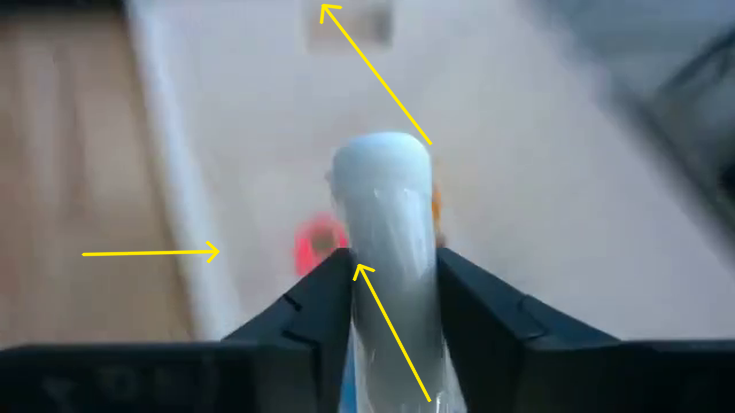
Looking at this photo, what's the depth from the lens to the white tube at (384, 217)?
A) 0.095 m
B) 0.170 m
A
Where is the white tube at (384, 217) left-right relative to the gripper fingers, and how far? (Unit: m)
left 0.006 m
